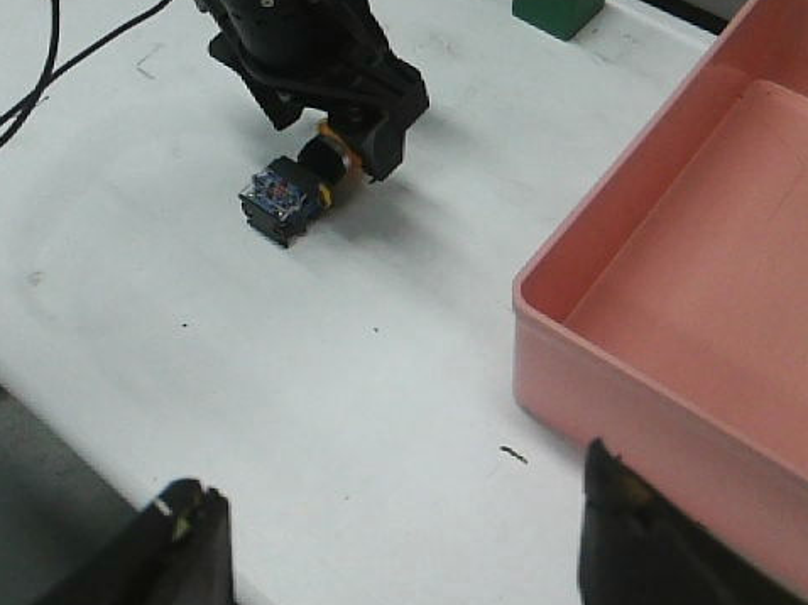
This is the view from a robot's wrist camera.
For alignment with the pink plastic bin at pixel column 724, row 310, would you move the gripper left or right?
Right
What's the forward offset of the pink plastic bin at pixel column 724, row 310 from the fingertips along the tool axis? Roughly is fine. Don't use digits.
Thirty-three centimetres
